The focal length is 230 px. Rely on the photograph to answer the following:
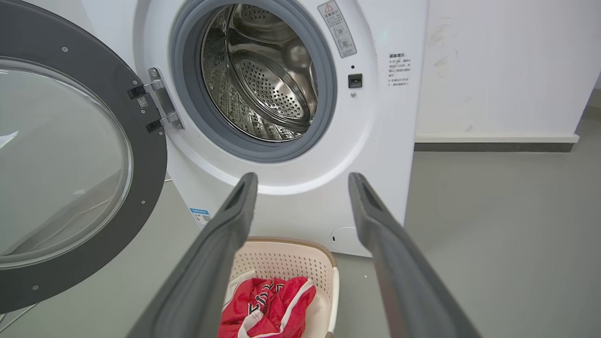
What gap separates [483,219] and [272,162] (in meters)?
0.65

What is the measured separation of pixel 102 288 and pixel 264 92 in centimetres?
80.7

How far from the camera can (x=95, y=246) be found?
1.478ft

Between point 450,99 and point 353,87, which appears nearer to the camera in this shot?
point 353,87

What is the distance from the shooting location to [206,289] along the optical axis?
6.7 centimetres

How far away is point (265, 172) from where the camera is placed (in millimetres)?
555

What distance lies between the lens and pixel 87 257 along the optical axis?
1.454 feet

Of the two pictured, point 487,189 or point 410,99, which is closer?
point 410,99

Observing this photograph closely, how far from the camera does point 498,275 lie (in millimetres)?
540

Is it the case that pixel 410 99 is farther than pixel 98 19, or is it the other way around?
pixel 98 19

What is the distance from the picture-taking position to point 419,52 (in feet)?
1.04

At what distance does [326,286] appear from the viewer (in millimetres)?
549

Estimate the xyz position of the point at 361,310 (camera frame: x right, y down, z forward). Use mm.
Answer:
(146, 331, 536)

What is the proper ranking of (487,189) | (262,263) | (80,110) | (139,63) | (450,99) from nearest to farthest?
(80,110) < (139,63) < (262,263) < (487,189) < (450,99)

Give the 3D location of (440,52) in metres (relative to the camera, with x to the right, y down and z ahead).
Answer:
(0.490, -0.397, 0.793)

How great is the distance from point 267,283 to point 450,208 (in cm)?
60.1

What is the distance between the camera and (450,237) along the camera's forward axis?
648 mm

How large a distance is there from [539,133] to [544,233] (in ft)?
1.51

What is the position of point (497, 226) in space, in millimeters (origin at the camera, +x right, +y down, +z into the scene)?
(567, 168, 645)

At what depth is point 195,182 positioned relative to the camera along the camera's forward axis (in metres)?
0.63

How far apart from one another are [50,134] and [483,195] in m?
1.09

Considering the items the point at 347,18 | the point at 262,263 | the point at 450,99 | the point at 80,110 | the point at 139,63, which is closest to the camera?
the point at 347,18

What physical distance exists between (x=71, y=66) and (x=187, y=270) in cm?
49.1
